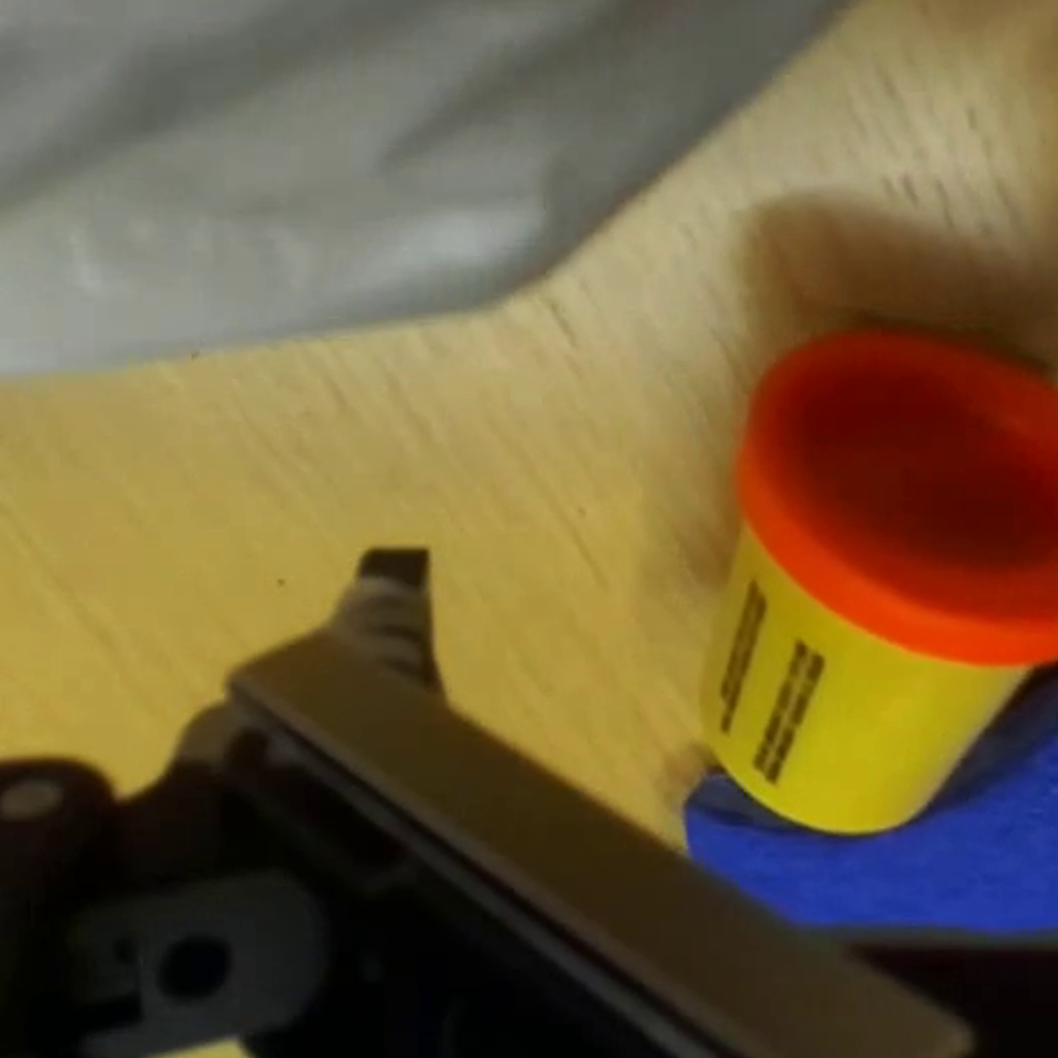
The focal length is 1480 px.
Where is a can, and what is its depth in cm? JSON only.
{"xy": [944, 551], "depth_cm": 17.2}
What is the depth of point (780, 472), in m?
0.178
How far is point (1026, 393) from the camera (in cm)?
18.8
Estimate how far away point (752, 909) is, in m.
0.088
